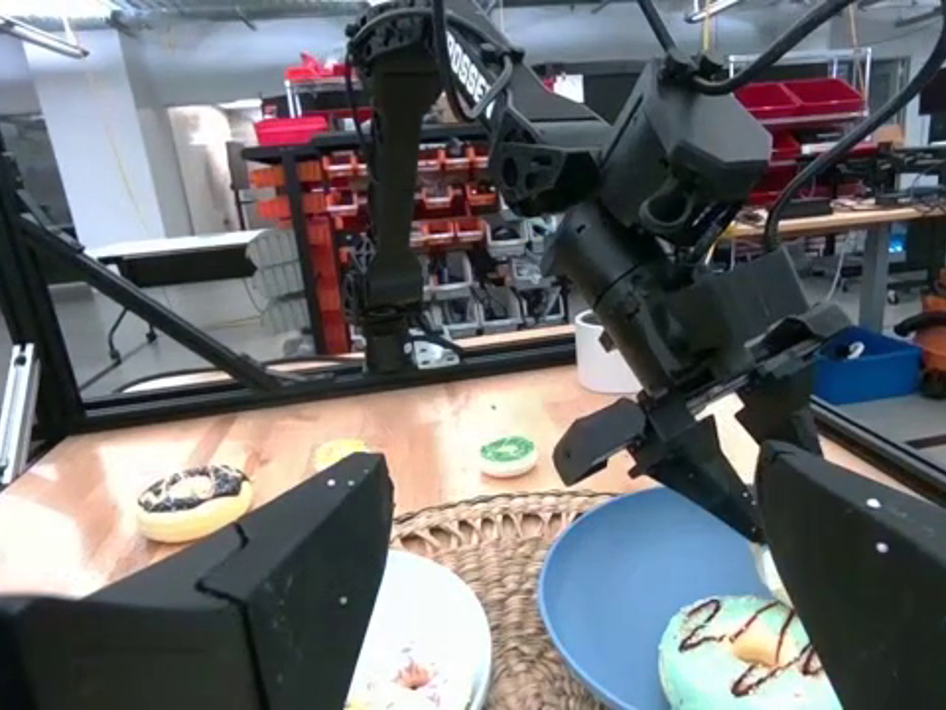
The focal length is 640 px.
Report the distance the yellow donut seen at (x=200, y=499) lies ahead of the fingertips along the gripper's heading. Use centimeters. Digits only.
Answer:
30.3
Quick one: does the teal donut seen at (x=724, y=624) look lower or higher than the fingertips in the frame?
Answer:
Lower.
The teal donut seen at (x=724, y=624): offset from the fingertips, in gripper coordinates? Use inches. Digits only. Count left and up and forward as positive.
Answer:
(-3.2, -6.0, 5.0)
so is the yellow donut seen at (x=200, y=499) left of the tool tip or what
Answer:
Yes.
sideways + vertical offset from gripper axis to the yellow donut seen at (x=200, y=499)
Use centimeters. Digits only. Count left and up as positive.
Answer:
(24.3, -20.4)
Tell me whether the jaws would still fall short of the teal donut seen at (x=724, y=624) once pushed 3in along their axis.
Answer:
Yes.
